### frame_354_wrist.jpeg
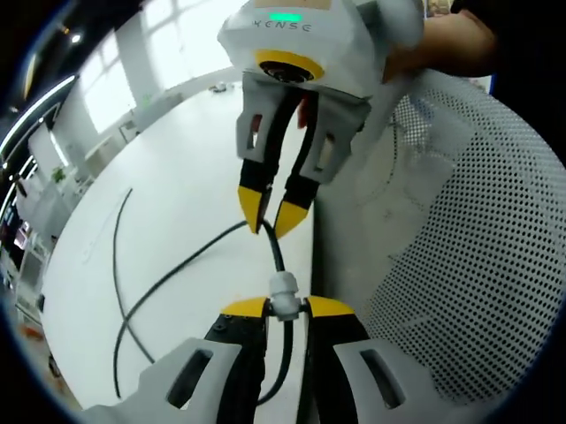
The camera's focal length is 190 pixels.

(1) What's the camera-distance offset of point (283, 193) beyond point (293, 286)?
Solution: 19.9 centimetres
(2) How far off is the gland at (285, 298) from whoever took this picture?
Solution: 11.1 centimetres
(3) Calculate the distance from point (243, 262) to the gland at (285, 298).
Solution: 14.2 centimetres
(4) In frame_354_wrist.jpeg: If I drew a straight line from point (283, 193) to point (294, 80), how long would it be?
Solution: 25.2 centimetres
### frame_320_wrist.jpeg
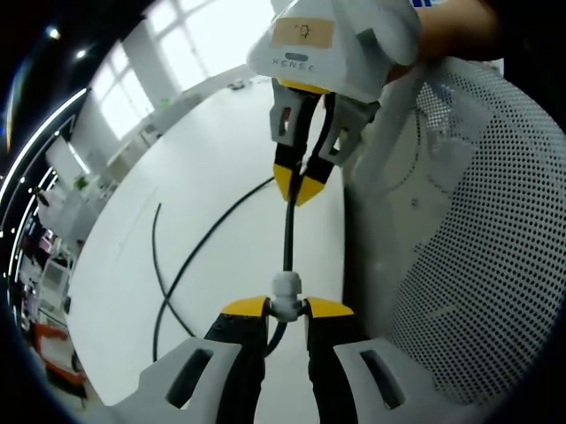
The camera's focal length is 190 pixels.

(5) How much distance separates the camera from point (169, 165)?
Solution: 58.8 centimetres
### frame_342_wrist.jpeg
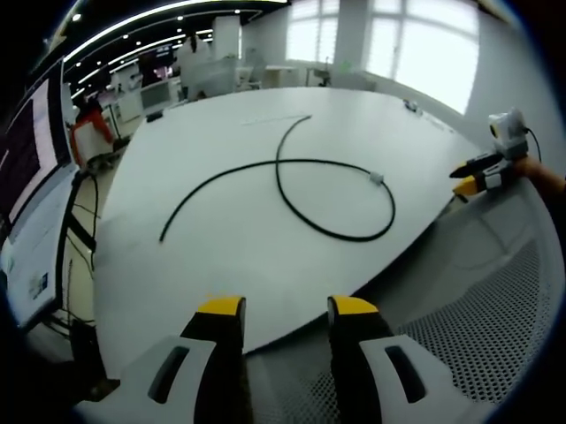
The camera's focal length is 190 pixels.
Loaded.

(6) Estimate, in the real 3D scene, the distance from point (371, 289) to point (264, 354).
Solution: 16.2 centimetres
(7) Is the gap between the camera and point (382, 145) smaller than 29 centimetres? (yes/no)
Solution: No
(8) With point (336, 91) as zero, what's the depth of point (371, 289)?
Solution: -88.2 centimetres
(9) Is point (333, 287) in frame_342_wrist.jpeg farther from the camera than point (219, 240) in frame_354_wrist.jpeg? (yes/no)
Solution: No
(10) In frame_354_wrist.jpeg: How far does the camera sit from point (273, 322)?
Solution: 18.5 centimetres
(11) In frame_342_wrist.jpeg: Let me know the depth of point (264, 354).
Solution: 16.6 centimetres
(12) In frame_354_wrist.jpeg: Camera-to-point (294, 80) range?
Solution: 6.5 centimetres
